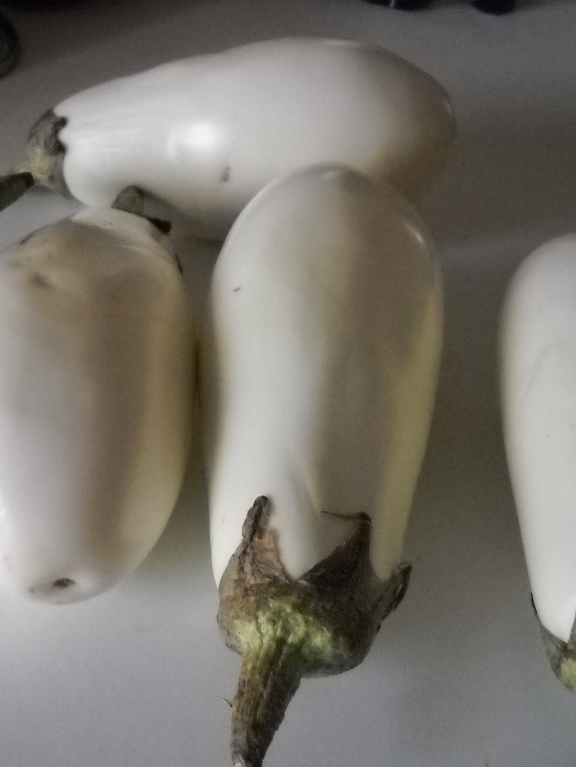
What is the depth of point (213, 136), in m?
0.423
